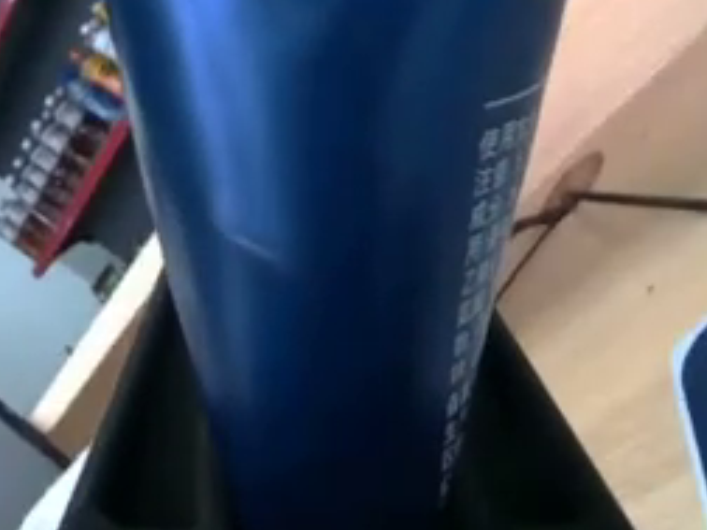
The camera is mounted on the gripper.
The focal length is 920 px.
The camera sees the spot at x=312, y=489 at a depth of 7.8 centimetres.
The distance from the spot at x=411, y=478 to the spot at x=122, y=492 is 2.6 centimetres.
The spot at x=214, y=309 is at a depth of 6.9 centimetres.
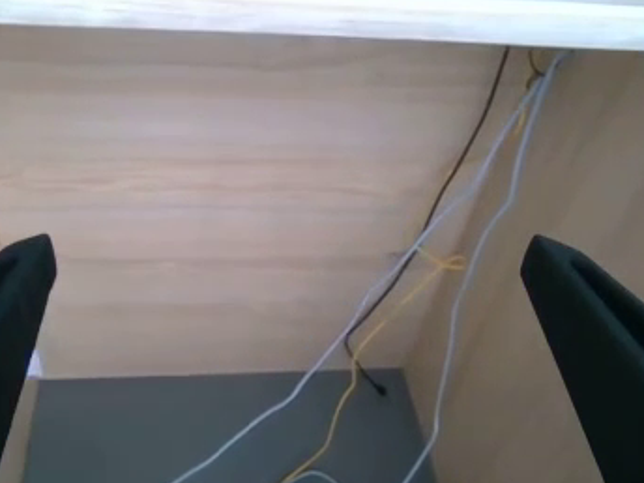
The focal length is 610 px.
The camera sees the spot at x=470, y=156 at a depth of 91.4 centimetres.
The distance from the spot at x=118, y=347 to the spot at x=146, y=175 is 38.1 centimetres.
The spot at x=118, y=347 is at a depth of 107.5 centimetres.
